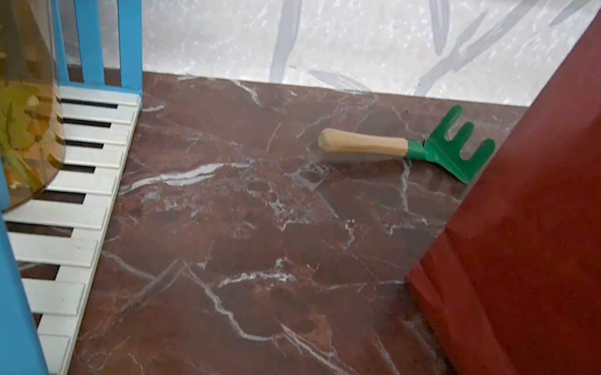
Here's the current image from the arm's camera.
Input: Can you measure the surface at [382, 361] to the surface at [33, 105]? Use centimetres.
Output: 27.1 cm
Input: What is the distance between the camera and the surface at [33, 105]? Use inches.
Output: 8.9 in
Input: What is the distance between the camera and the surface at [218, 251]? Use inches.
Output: 10.8 in
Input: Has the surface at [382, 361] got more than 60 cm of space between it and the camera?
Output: No
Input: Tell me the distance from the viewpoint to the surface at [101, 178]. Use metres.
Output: 0.268 m
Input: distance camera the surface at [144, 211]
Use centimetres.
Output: 28.1 cm
